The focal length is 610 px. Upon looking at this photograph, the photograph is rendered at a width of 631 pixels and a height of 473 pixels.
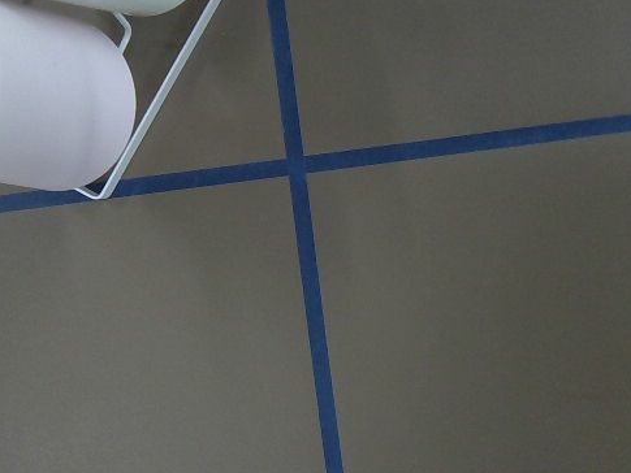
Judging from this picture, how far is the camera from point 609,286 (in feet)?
1.153

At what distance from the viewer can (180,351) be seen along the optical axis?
0.352m

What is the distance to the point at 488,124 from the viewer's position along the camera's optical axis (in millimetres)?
344

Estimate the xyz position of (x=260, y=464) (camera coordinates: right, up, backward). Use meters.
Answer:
(-0.032, -0.135, -0.358)

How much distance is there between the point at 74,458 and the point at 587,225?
0.328m

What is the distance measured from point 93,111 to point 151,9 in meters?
0.056

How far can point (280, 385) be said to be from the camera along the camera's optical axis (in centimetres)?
35.4

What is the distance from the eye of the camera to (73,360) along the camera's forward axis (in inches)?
13.85

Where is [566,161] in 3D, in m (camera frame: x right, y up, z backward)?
(0.141, 0.042, -0.346)

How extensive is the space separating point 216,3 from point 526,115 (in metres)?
0.184

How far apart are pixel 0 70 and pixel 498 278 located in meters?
0.273

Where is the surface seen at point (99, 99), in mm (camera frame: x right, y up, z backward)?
(-84, 53, -232)

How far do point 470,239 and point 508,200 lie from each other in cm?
3.0

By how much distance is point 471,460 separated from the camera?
0.359m

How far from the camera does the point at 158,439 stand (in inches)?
14.03

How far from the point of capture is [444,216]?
348 mm

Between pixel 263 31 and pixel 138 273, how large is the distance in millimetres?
156

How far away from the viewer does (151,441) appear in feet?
1.169
